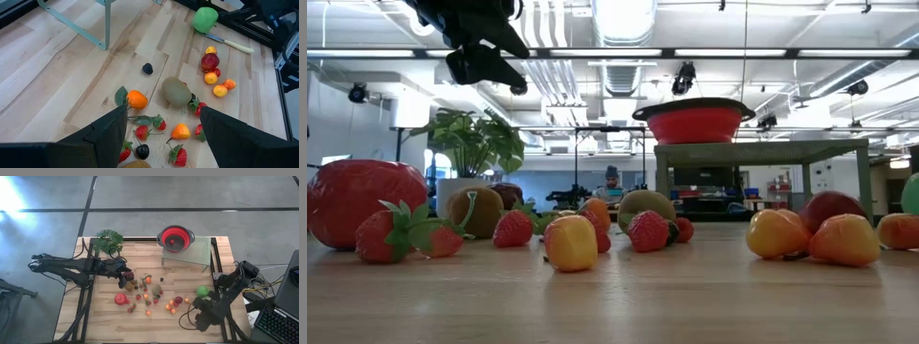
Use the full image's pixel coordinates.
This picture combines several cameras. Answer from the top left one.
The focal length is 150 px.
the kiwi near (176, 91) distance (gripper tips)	0.214 metres.
